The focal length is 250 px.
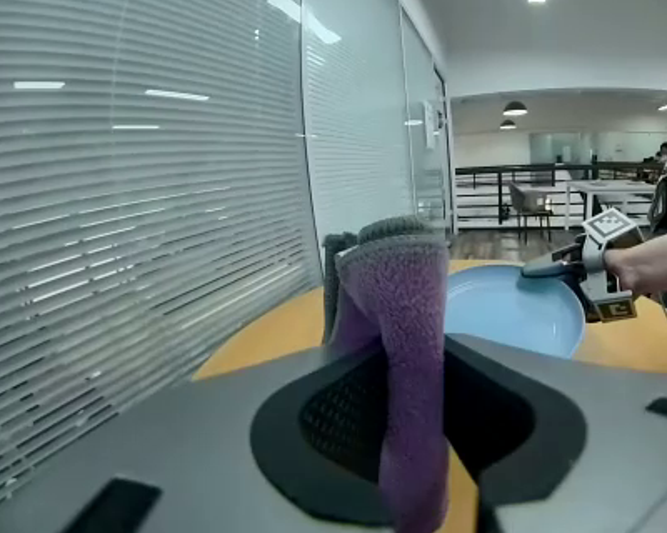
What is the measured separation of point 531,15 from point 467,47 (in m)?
1.104

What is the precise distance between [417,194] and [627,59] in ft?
12.902

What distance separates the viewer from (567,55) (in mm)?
1649

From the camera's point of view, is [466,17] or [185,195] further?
[466,17]

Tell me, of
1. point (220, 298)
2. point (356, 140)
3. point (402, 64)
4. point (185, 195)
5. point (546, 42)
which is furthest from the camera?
point (546, 42)

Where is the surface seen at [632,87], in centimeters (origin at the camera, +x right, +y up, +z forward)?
(398.7, 231.5, 125.9)

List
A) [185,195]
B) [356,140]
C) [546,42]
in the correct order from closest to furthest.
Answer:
1. [185,195]
2. [356,140]
3. [546,42]

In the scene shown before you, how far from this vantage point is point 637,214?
6.692 ft

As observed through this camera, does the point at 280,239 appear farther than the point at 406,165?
No

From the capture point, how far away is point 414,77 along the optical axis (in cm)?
160.7

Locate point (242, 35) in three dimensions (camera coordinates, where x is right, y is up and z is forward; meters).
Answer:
(-0.295, 0.592, 0.522)

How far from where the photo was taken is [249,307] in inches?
28.55

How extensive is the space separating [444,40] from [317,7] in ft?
11.240

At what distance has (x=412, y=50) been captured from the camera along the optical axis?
5.054 ft

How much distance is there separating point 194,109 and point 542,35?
432.0 cm

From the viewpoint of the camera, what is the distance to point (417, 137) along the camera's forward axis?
177.3cm

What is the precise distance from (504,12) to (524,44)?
578 millimetres

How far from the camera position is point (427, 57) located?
192.0cm

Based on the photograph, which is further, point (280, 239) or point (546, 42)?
point (546, 42)

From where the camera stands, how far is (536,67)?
2005mm

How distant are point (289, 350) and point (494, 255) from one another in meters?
2.782

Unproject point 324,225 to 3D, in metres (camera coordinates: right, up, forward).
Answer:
(-0.037, 0.149, 0.945)

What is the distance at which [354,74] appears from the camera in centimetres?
95.5
